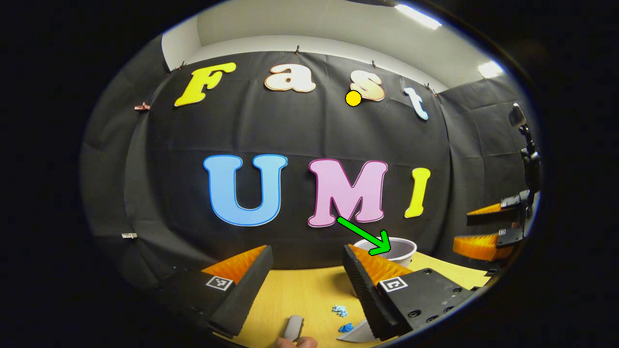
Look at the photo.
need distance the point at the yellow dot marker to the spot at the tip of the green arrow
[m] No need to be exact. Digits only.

0.74

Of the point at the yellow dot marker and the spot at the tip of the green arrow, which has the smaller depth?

spot at the tip of the green arrow

